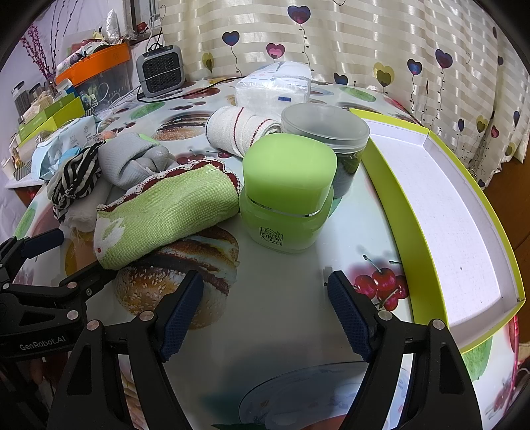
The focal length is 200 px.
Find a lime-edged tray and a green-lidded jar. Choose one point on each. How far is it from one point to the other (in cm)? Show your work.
Lime-edged tray: pixel (439, 229), depth ≈ 13.9 cm
Green-lidded jar: pixel (286, 197), depth ≈ 9.1 cm
Offset in the image plane ≈ 15.6 cm
Depth offset = 13.9 − 9.1 = 4.8 cm
Total distance = √(offset in the image plane² + depth offset²) = √(15.6² + 4.8²) = 16.3 cm
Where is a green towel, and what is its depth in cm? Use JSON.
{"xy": [175, 203], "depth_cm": 11.6}
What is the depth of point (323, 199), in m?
0.095
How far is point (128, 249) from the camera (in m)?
0.103
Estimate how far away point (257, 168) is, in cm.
9.4
